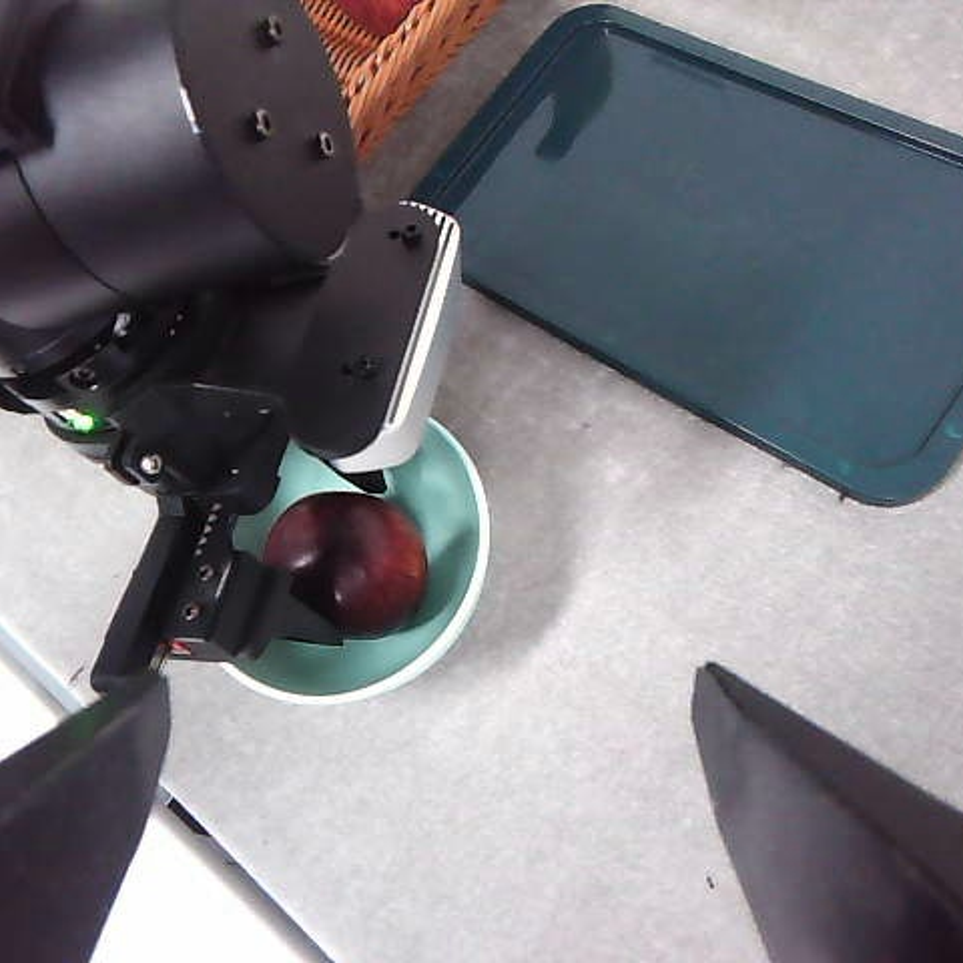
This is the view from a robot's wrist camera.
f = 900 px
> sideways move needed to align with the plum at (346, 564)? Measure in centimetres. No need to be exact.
Approximately 3 centimetres left.
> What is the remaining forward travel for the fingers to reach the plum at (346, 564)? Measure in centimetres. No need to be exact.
I'd say 19 centimetres.
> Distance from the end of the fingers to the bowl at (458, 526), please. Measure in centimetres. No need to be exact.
It's 24 centimetres.
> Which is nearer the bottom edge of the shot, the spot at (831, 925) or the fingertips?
The spot at (831, 925) is closer to the bottom edge than the fingertips.
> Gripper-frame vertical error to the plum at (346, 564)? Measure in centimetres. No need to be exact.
You'd move 8 centimetres down.
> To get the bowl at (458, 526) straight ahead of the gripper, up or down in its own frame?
It's down.
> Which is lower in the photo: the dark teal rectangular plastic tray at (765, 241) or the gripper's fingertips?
In the photo, the gripper's fingertips appear lower than the dark teal rectangular plastic tray at (765, 241).
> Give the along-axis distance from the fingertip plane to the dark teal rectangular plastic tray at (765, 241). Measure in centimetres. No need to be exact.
Around 30 centimetres forward.
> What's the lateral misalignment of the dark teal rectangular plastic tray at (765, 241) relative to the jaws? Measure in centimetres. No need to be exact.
Roughly 14 centimetres right.
